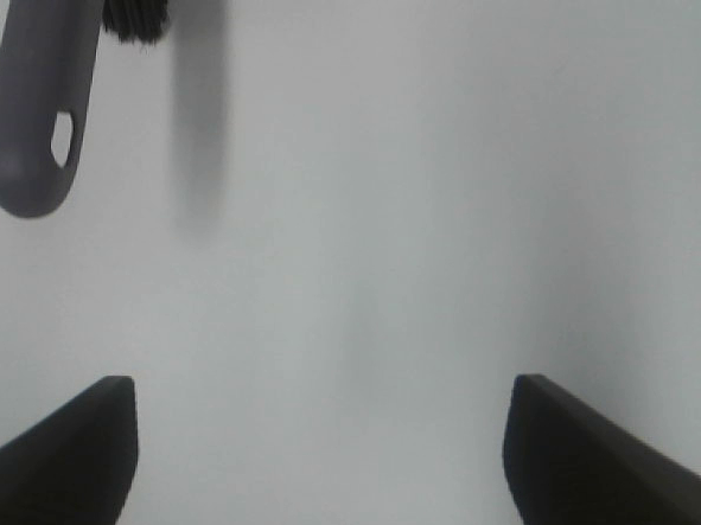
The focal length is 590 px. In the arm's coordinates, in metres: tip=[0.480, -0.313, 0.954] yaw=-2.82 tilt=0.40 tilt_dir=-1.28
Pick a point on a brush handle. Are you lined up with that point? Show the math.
Brush handle: pixel (49, 47)
Spot straight below the gripper: (306, 332)
Gap right in the image ~ -0.093 m
Gap up in the image ~ 0.110 m
Image right, in the arm's axes = (cos(yaw), sin(yaw)) = (cos(-2.82), sin(-2.82)) = (-0.949, -0.316)
Image up, in the arm's axes = (-sin(yaw), cos(yaw)) = (0.316, -0.949)
Move = gap right * image right + gap up * image up = -0.093 * (-0.949, -0.316) + 0.110 * (0.316, -0.949) = (0.123, -0.075) m
Target = tip + move = (0.480, -0.313) + (0.123, -0.075) = (0.603, -0.388) m
Length of the move = sqrt(0.123**2 + (-0.075)**2) = 0.144 m
Lined up (within 0.02 m)? 0.144 >= 0.02, so no
